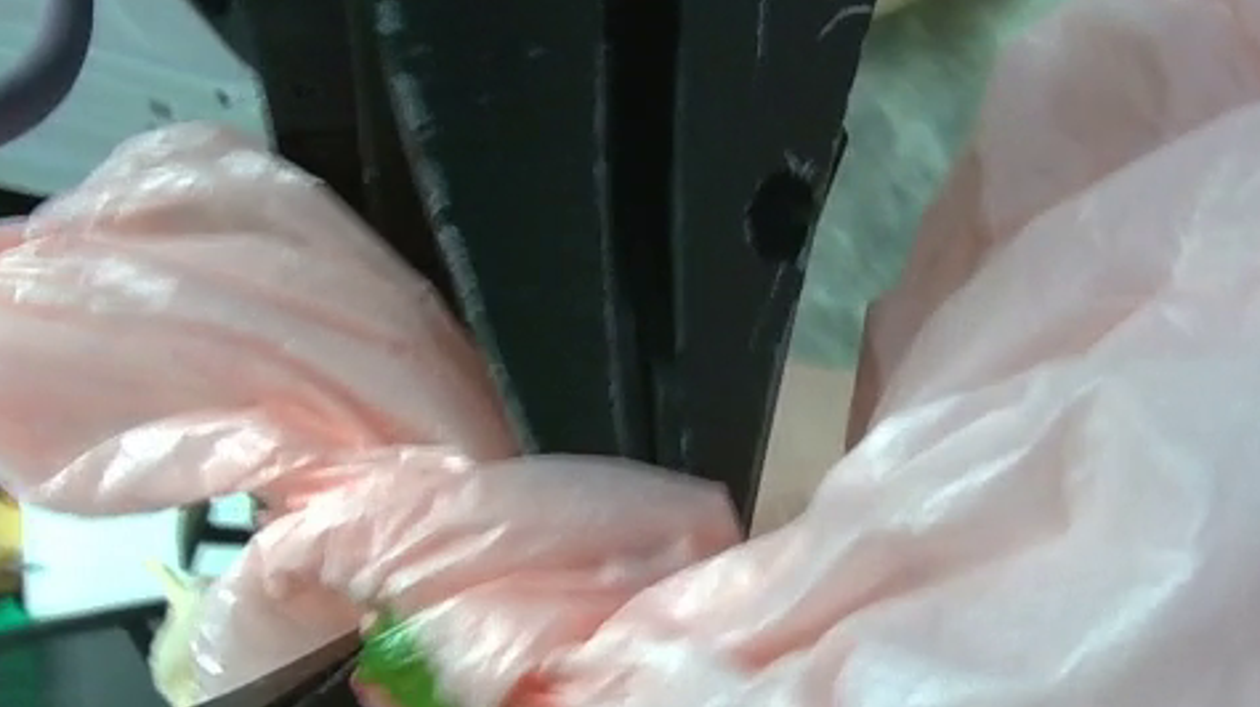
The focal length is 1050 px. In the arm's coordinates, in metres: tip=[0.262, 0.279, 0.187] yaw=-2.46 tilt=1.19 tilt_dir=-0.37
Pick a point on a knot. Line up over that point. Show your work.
Knot: at (570, 636)
Where the gripper would land: (735, 626)
Offset right in the picture ≈ 0.028 m, after correcting for the viewing angle (in raw pixels, the point is left of the landing spot)
Offset up in the picture ≈ 0.002 m
Picture right, in the arm's axes = (cos(yaw), sin(yaw)) = (cos(-2.46), sin(-2.46)) = (-0.777, -0.630)
Picture up, in the arm's axes = (-sin(yaw), cos(yaw)) = (0.630, -0.777)
Move = offset right · picture right + offset up · picture up = 0.028 · (-0.777, -0.630) + 0.002 · (0.630, -0.777) = (-0.020, -0.019) m
Goal = tip + move = (0.262, 0.279) + (-0.020, -0.019) = (0.242, 0.260) m
Distance to move = √((-0.020)² + (-0.019)²) = 0.028 m
Lined up already (within 0.02 m)? 0.028 ≥ 0.02, so no
